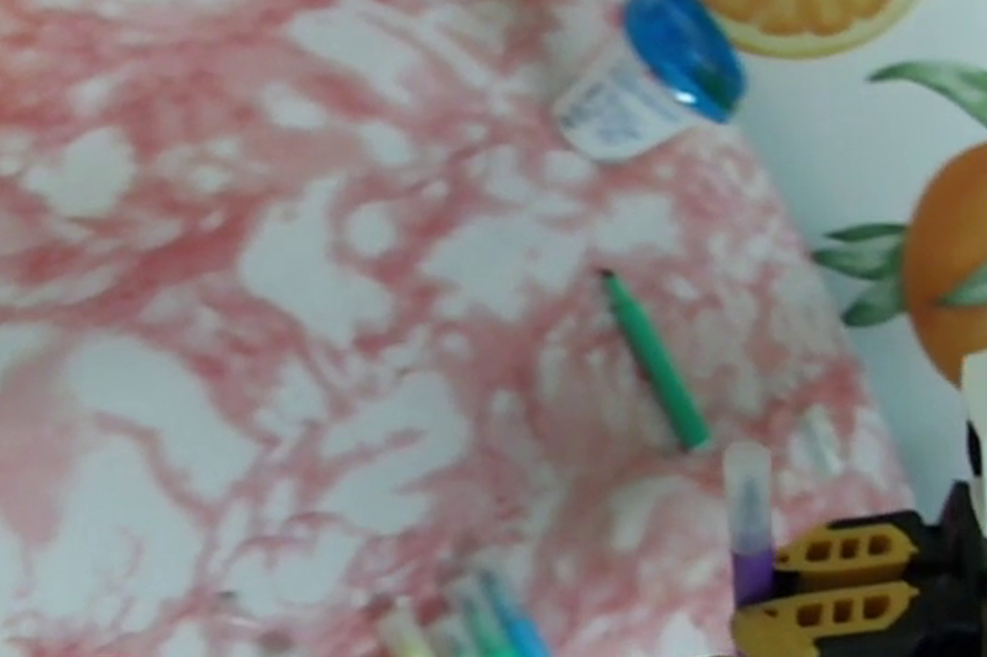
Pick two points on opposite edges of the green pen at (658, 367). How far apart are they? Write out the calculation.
Physical size ≈ 11.8 cm
Edges: (606, 269), (700, 445)
Apparent size = sqrt((700 - 606)^2 + (445 - 269)^2) = 200 px
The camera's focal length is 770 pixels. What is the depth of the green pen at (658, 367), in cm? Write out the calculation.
Distance from the camera = focal length * physical size / apparent size = 770 * 11.8 / 200 = 45.4 cm
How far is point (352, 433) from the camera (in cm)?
31.2
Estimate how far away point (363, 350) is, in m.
0.33
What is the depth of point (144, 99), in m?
0.32
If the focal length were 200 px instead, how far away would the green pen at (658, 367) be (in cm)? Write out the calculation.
Distance from the camera = focal length * physical size / apparent size = 200 * 11.8 / 200 = 11.8 cm
